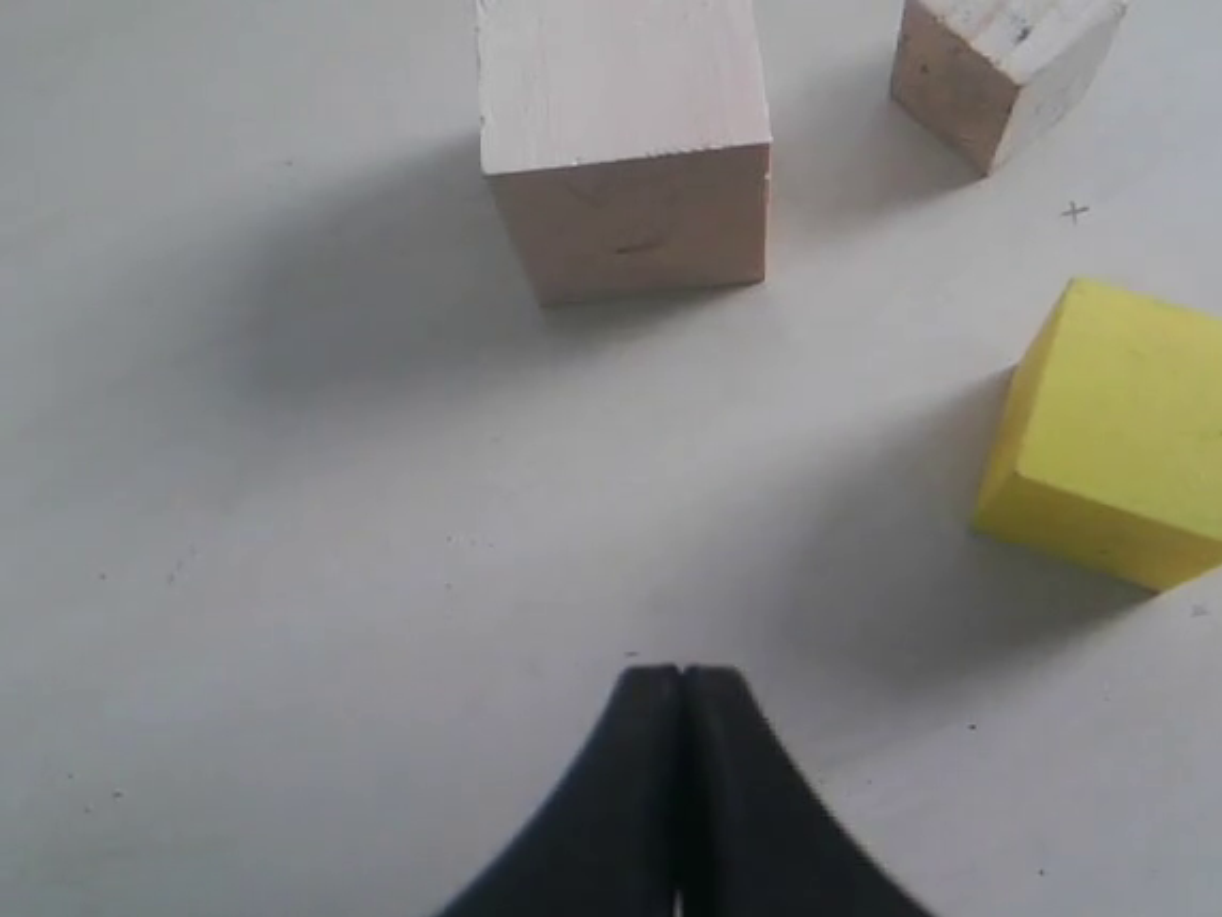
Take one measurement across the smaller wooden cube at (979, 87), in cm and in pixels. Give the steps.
Physical size: about 6.1 cm
Endpoints: (894, 87), (1086, 87)
Size in pixels = 1086 - 894 = 192 px
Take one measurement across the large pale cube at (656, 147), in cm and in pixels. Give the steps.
Physical size: about 7.8 cm
Endpoints: (481, 153), (770, 144)
Size in pixels = sqrt((770 - 481)^2 + (153 - 144)^2) = 289 px
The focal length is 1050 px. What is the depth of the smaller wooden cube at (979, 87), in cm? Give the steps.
Depth = focal length * physical size / size in pixels = 1050 * 6.1 / 192 = 33.4 cm
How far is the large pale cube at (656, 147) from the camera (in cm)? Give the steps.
Depth = focal length * physical size / size in pixels = 1050 * 7.8 / 289 = 28.3 cm
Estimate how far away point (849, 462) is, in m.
0.332
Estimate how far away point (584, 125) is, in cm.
29.2
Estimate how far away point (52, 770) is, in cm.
32.3
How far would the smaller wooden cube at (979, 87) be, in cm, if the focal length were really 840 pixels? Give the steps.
Depth = focal length * physical size / size in pixels = 840 * 6.1 / 192 = 26.7 cm
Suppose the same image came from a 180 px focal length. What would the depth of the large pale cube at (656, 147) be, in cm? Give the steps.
Depth = focal length * physical size / size in pixels = 180 * 7.8 / 289 = 4.9 cm
